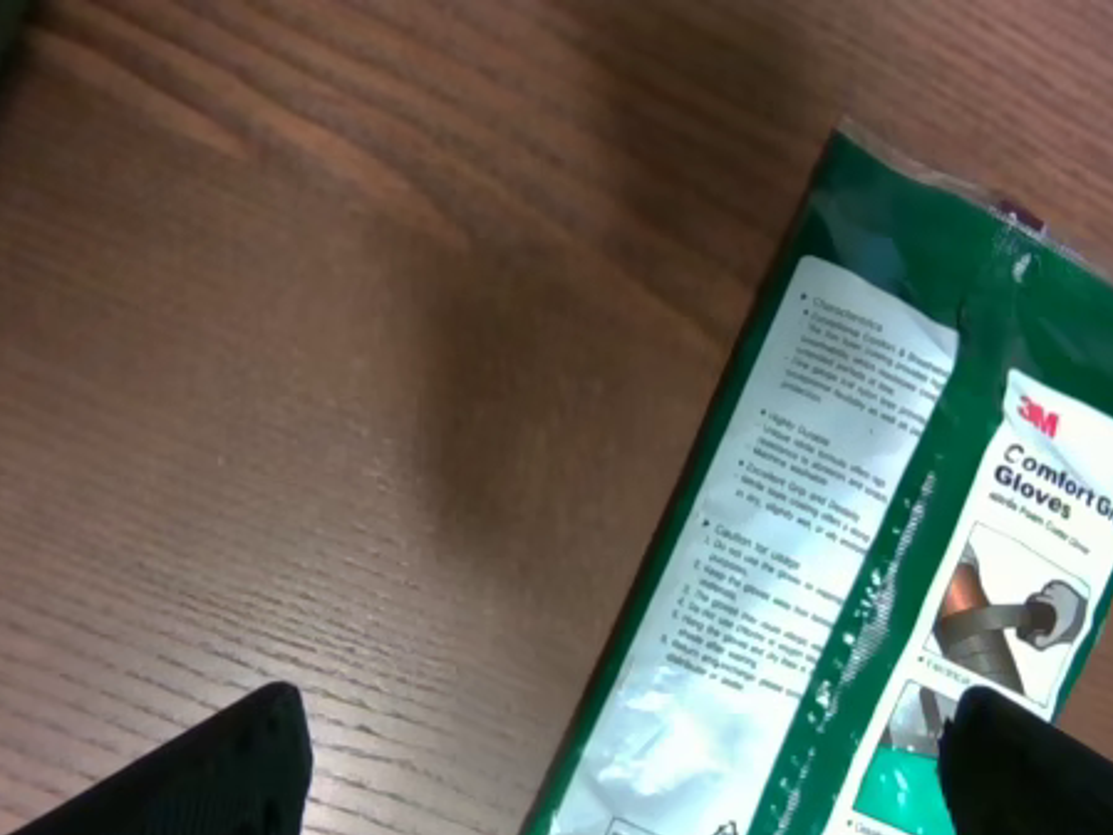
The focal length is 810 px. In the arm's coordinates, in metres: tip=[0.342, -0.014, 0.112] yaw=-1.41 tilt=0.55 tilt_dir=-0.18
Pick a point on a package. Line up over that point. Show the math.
Package: at (915, 499)
Spot straight below the gripper: (523, 599)
Gap right in the picture ~ 0.107 m
Gap up in the picture ~ 0.028 m
Picture right, in the arm's axes = (cos(yaw), sin(yaw)) = (cos(-1.41), sin(-1.41)) = (0.160, -0.987)
Picture up, in the arm's axes = (-sin(yaw), cos(yaw)) = (0.987, 0.160)
Move = gap right * picture right + gap up * picture up = 0.107 * (0.160, -0.987) + 0.028 * (0.987, 0.160) = (0.045, -0.101) m
New position = tip + move = (0.342, -0.014) + (0.045, -0.101) = (0.387, -0.115) m
Distance to move = sqrt(0.045**2 + (-0.101)**2) = 0.111 m
Lined up to begin with (within 0.02 m)? 0.111 >= 0.02, so no
